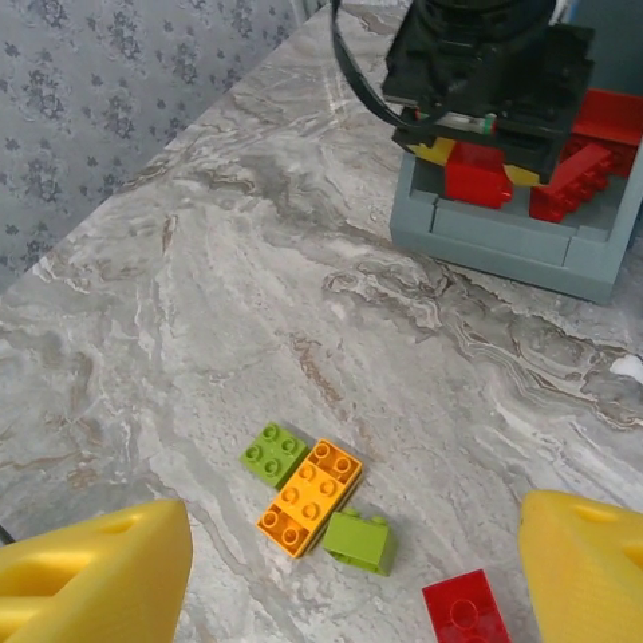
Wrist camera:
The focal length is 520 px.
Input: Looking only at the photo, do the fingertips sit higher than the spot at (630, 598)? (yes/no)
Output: Yes.
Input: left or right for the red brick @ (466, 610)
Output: right
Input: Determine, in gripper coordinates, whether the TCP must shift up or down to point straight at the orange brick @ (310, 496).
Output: down
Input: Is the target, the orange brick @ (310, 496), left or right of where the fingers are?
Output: left
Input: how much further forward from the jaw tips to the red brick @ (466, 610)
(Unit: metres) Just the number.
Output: 0.094
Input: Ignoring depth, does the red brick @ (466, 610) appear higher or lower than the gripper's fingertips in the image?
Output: Lower.
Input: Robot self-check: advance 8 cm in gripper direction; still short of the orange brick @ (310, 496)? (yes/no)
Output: Yes.
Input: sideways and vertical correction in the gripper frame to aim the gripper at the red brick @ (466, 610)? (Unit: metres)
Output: 0.056 right / 0.156 down
